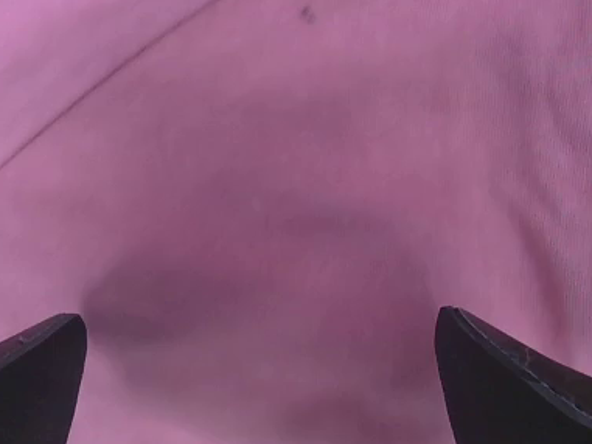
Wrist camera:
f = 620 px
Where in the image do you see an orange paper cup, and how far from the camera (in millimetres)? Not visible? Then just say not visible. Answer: not visible
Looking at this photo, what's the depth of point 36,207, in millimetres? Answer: 166 mm
